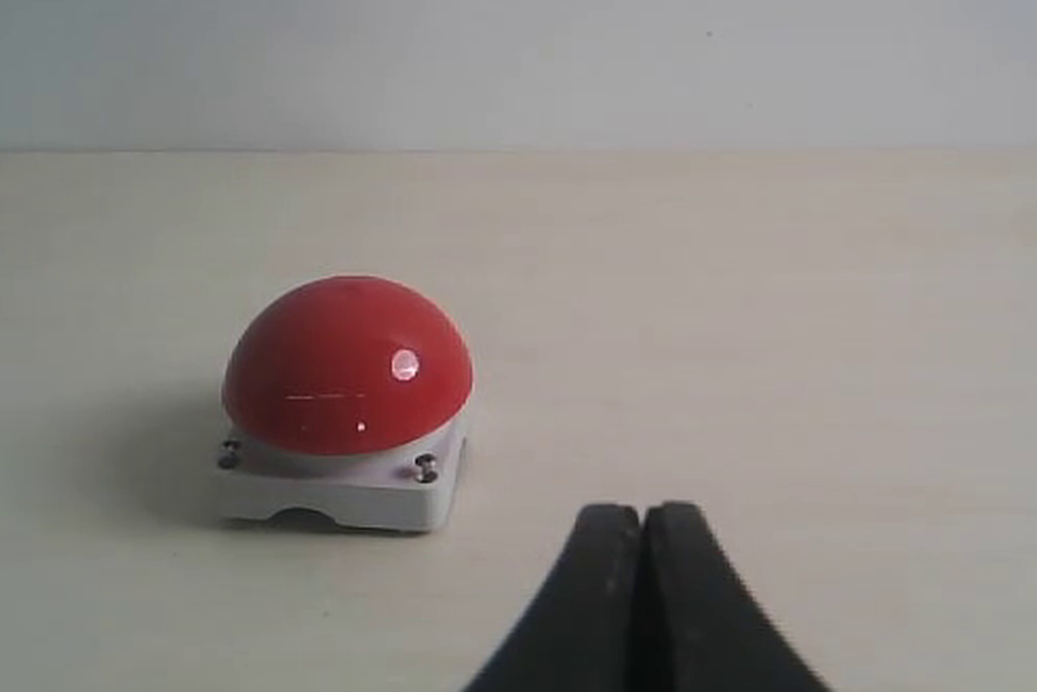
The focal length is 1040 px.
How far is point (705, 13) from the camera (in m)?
0.645
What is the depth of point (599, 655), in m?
0.084
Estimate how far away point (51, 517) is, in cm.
40.5
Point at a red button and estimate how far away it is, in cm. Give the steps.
Position in the image: (350, 368)
Endpoints: (228, 366), (471, 366)
Span in the image = 471 - 228 = 243 px
Physical span ≈ 8.5 cm
Depth = focal length × physical span / span in the image = 1040 × 8.5 / 243 = 36.4 cm
